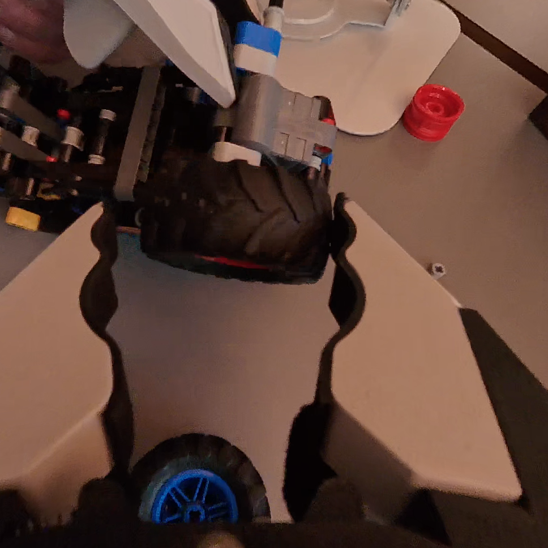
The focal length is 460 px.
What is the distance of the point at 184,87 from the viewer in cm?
15.9

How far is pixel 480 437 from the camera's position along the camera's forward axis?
7.3cm

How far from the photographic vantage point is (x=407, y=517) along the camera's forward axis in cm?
7.0

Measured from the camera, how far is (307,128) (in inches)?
5.87

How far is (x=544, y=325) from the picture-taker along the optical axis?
0.257 meters

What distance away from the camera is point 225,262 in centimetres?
11.9

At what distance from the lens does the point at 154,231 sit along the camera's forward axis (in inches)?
4.57

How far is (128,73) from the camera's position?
16.9cm
